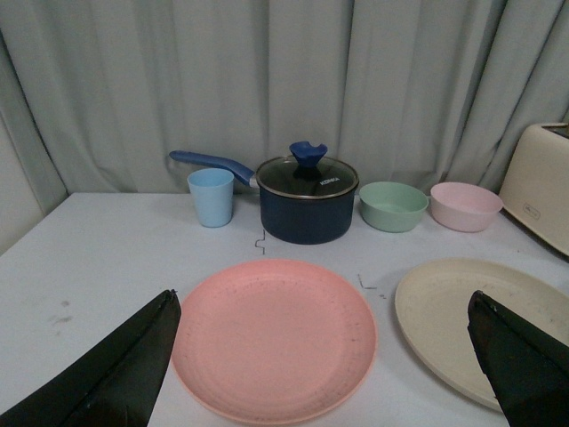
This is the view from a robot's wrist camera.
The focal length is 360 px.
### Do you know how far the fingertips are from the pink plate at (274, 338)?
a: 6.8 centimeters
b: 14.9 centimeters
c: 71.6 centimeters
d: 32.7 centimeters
d

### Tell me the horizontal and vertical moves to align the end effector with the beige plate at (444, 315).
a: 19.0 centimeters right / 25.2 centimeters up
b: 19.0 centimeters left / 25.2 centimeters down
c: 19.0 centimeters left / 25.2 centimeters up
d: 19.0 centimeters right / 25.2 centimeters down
d

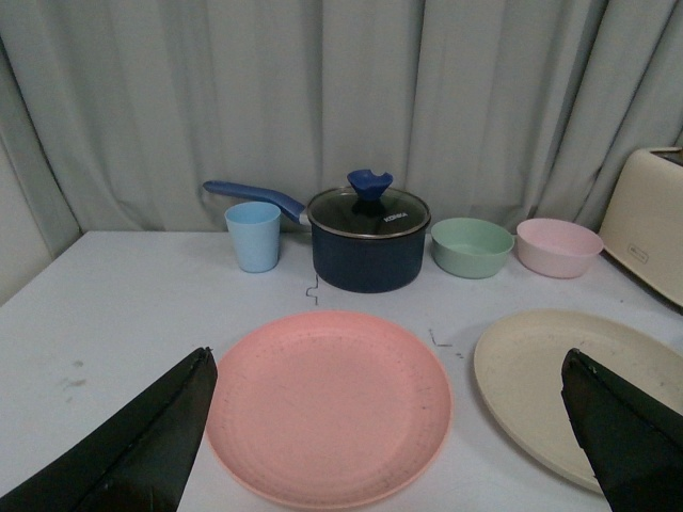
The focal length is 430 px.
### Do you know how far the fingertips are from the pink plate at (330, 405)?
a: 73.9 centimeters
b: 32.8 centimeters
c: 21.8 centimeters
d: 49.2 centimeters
b

